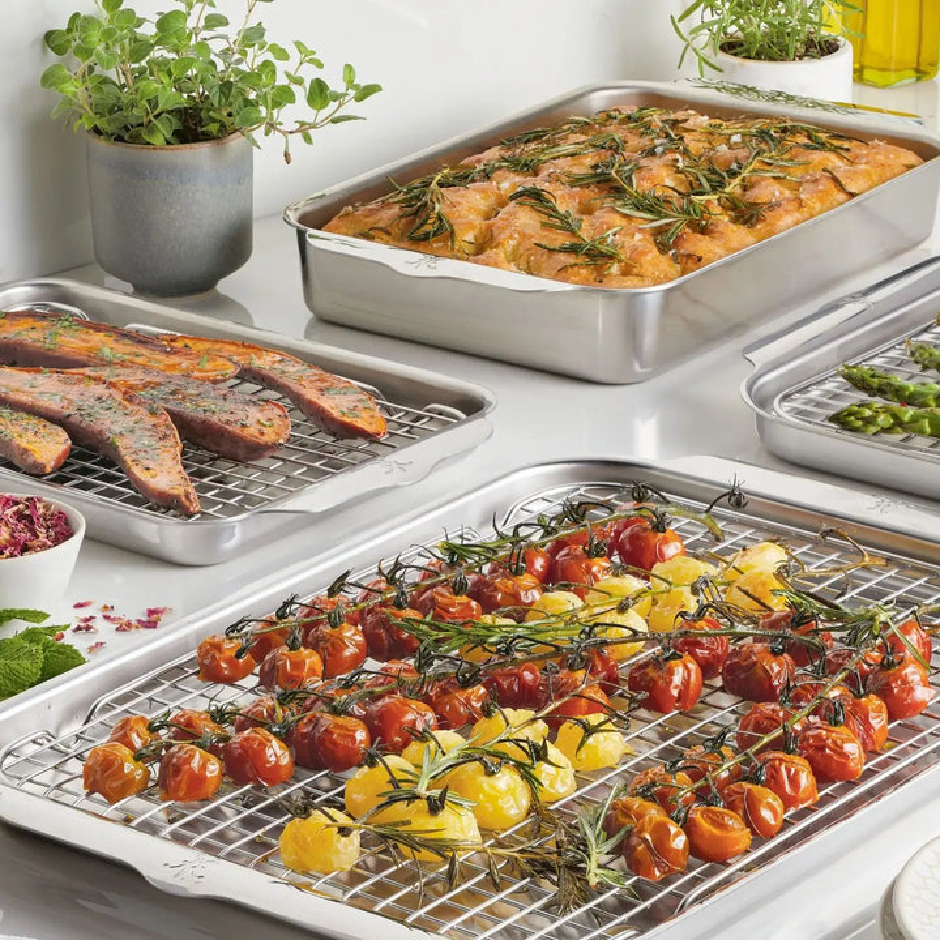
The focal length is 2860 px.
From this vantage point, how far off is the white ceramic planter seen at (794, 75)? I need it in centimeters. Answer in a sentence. The white ceramic planter seen at (794, 75) lies at roughly 196.6 centimeters from the camera.
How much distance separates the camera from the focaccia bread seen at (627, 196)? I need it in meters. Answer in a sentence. From the viewpoint of this photo, the focaccia bread seen at (627, 196) is 1.649 meters away.
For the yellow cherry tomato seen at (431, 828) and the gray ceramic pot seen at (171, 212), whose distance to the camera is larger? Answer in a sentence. From the camera's viewpoint, the farther of the yellow cherry tomato seen at (431, 828) and the gray ceramic pot seen at (171, 212) is the gray ceramic pot.
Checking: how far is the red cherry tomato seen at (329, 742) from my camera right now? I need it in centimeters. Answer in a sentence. The red cherry tomato seen at (329, 742) lies at roughly 116.8 centimeters from the camera.
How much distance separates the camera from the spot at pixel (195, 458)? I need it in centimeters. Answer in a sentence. From where the picture was taken, the spot at pixel (195, 458) is about 145.8 centimeters away.
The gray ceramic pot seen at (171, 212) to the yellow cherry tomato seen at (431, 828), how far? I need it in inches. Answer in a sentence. In the real scene, the gray ceramic pot seen at (171, 212) and the yellow cherry tomato seen at (431, 828) are separated by 24.3 inches, point to point.
